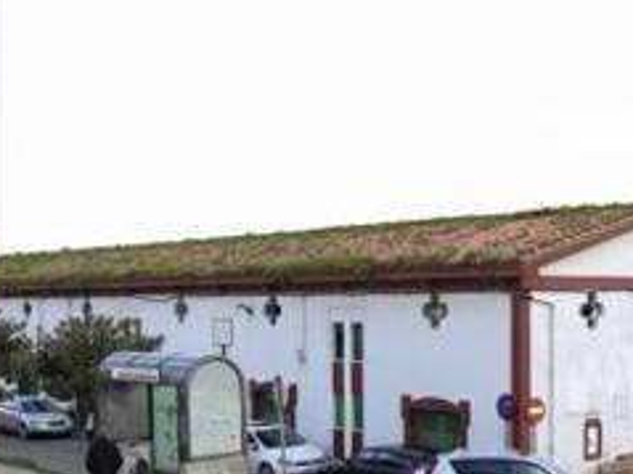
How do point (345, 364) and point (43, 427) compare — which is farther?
point (43, 427)

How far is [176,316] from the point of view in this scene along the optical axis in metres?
37.2

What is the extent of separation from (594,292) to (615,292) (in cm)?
75

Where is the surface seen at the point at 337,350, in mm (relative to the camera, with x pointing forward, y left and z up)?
(31135, -511, -2752)

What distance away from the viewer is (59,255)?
52.3m

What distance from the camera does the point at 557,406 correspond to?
26.6 metres

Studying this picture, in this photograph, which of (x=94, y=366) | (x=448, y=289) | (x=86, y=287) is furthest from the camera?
(x=86, y=287)

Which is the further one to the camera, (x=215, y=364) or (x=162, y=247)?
(x=162, y=247)

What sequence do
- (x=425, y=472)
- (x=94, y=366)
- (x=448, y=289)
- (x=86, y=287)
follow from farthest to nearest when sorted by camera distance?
(x=86, y=287)
(x=94, y=366)
(x=448, y=289)
(x=425, y=472)

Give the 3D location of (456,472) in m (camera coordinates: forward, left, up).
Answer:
(22.15, -2.42, -4.07)

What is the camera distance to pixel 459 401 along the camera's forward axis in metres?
27.4

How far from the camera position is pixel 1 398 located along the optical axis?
42187mm

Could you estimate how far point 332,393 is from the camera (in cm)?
3113

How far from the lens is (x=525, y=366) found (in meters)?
26.0

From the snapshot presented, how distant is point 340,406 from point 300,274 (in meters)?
3.44

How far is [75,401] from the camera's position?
3417 cm

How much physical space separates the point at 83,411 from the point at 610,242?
1574cm

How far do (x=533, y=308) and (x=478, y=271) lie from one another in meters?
1.47

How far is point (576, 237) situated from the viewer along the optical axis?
27.1 m

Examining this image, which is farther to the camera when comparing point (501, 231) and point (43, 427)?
point (43, 427)

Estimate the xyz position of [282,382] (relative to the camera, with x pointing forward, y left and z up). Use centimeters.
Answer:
(3273, 87, -370)

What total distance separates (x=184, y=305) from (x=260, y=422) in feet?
18.8

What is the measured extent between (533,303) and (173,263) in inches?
607
